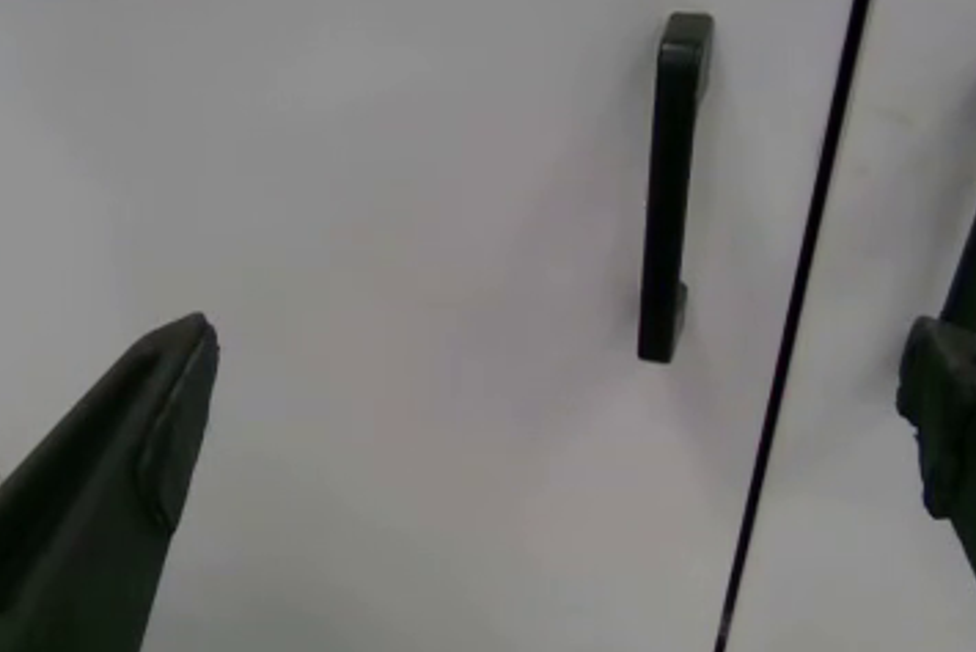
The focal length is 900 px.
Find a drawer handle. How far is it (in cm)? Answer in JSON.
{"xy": [685, 45], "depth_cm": 21.4}
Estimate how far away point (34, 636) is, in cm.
7.4
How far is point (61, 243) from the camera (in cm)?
35.3
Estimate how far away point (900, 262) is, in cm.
25.4
